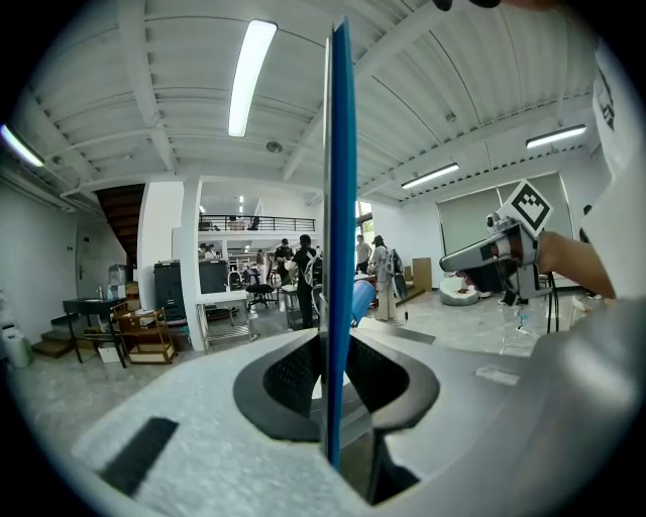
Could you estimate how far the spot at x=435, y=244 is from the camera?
3.9 m
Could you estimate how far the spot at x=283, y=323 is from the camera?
2.6 m
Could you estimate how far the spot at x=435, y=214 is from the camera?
3.8 m
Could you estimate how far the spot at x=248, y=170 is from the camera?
2.2 m
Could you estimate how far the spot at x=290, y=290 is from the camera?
2.3 m
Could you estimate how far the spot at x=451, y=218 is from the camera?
3.6 m
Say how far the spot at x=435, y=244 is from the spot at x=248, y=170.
4.9 m
